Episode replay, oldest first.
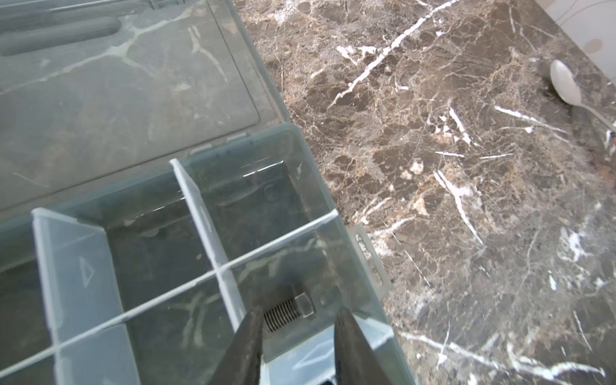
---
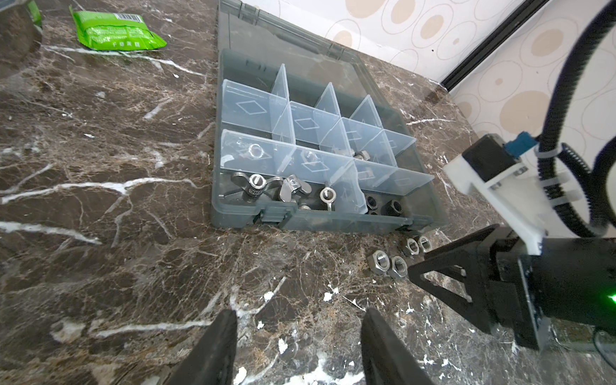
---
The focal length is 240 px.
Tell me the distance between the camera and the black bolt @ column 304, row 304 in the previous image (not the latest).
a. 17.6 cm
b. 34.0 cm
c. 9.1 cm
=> a.
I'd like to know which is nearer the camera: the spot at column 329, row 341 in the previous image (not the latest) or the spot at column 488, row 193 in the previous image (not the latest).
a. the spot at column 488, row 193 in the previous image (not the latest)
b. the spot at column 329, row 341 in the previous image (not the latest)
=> b.
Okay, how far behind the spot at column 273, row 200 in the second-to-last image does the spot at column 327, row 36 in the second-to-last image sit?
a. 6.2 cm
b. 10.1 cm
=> a.
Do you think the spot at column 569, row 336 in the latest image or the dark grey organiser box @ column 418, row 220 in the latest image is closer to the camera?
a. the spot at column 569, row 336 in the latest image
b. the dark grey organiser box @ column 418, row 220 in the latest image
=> b.
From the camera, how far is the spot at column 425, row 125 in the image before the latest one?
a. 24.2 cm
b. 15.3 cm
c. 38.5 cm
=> a.
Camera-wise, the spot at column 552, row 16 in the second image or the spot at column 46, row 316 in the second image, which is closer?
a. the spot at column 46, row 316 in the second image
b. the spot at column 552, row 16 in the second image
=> a.
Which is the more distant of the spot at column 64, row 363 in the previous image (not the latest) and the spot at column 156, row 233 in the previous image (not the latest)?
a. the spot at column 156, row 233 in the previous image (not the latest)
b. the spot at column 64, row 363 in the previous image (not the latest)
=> a.
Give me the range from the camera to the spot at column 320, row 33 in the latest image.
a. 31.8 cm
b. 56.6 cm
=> b.
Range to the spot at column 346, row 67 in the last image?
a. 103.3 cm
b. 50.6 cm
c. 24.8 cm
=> b.
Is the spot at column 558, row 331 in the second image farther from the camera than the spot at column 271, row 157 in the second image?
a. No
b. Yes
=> b.
